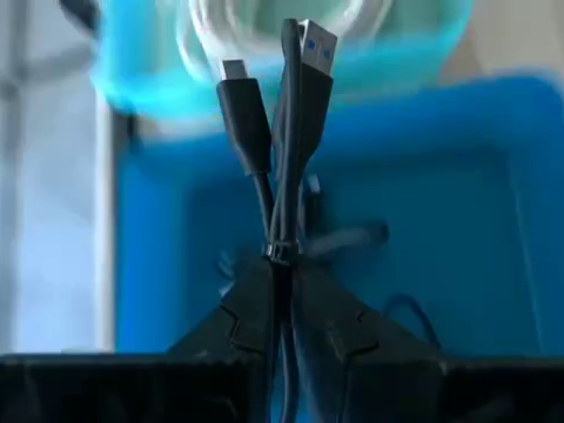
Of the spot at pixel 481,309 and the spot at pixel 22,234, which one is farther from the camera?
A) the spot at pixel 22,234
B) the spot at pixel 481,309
A)
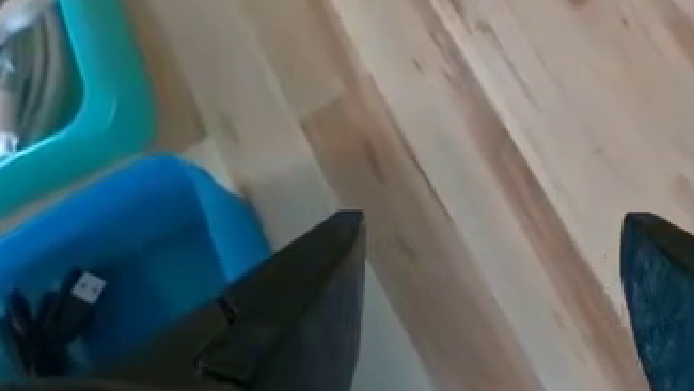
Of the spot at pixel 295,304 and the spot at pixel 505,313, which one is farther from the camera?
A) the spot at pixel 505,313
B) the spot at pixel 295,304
A)
